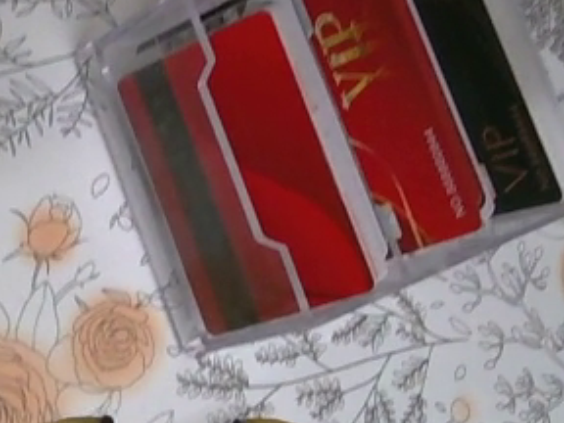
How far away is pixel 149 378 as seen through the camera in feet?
0.765

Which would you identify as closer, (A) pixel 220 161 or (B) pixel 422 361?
(A) pixel 220 161

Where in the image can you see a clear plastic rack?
(310, 175)

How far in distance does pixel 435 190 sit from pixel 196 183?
7.1 centimetres

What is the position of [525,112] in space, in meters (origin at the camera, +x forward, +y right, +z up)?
(0.221, 0.066, 0.028)

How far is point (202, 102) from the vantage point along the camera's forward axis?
222mm

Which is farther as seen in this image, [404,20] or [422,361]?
[422,361]

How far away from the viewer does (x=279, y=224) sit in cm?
22.0

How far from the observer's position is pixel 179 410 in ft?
0.777

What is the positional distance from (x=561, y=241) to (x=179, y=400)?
0.625ft

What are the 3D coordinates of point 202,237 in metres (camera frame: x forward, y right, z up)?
(0.229, -0.024, -0.008)

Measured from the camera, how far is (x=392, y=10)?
23.0cm

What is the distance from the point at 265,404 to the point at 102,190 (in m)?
0.087

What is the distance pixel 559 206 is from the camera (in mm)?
223

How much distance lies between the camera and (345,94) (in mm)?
237

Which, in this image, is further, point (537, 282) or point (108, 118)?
point (537, 282)

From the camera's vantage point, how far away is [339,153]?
0.728 ft

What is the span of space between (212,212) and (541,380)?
171mm
